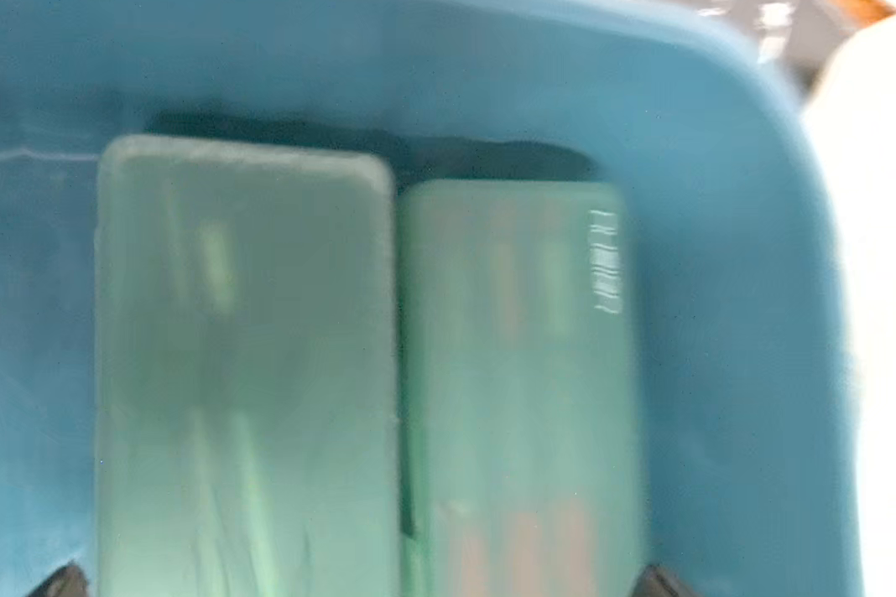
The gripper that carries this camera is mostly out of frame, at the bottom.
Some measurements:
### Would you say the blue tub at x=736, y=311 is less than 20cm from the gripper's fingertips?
Yes.

